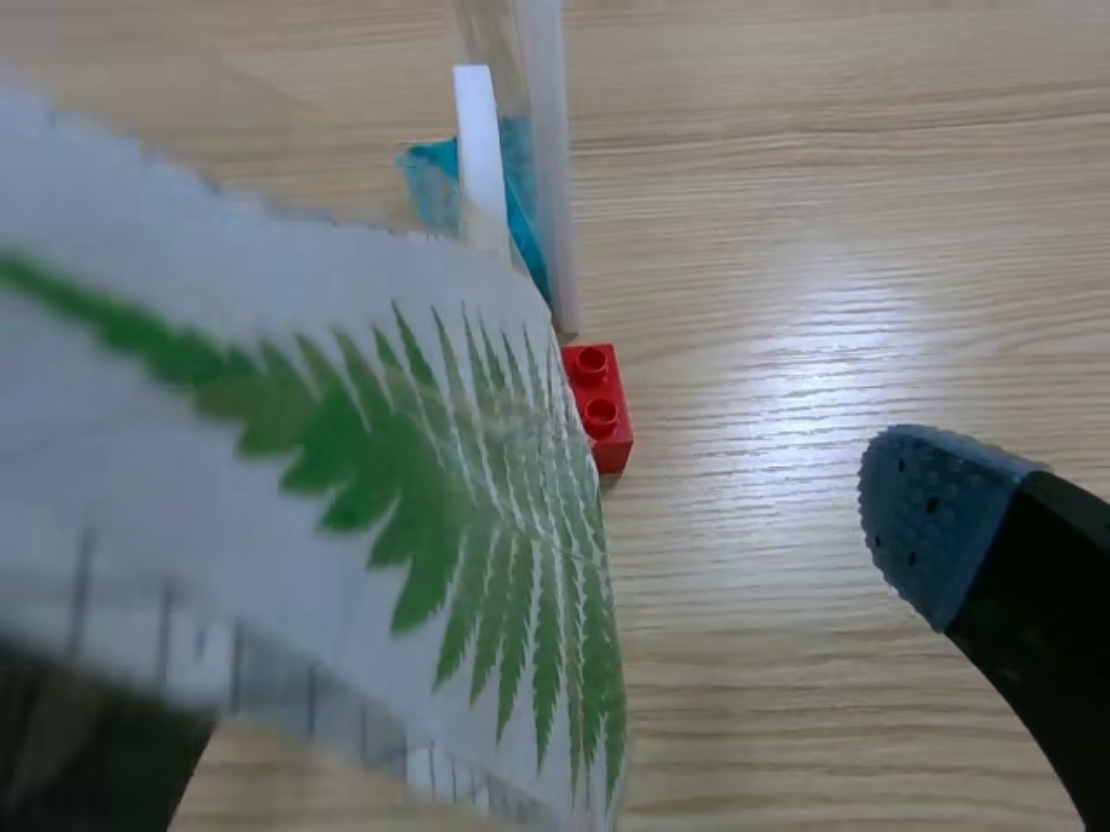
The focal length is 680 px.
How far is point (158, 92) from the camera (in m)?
0.28
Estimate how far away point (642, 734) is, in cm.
16.6
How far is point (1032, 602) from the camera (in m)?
0.08
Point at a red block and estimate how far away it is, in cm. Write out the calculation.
Location: (592, 364)
Edges: (587, 346), (615, 472)
Size in the image = sqrt((615 - 587)**2 + (472 - 346)**2) = 129 px
Real size ~ 3.6 cm
Depth = focal length * real size / size in the image = 680 * 3.6 / 129 = 19.0 cm
